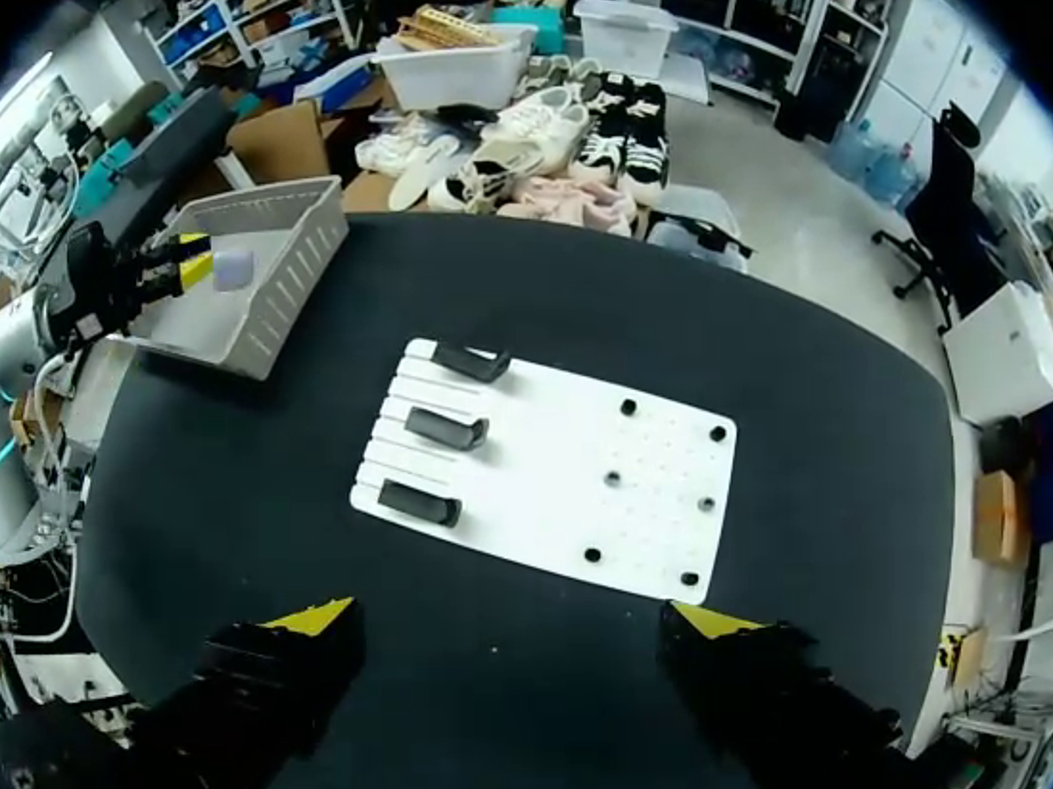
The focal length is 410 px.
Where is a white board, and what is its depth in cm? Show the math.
Location: (536, 488)
Opposite edges: (523, 563), (572, 376)
Size in the image = sqrt((572 - 523)**2 + (563 - 376)**2) = 193 px
Actual size ~ 15.7 cm
Depth = focal length * actual size / size in the image = 410 * 15.7 / 193 = 33.4 cm
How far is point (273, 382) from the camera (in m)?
0.365
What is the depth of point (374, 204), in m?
0.735
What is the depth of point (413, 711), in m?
0.281
